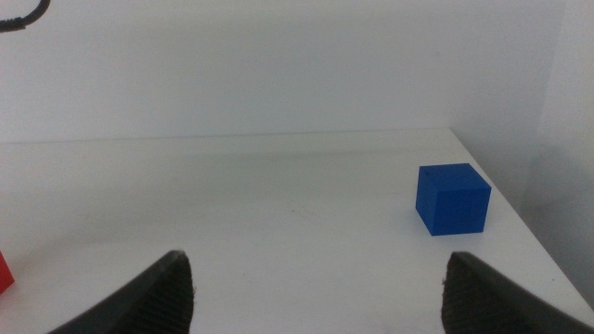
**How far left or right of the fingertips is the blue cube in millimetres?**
right 134

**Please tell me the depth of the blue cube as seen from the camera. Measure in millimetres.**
379

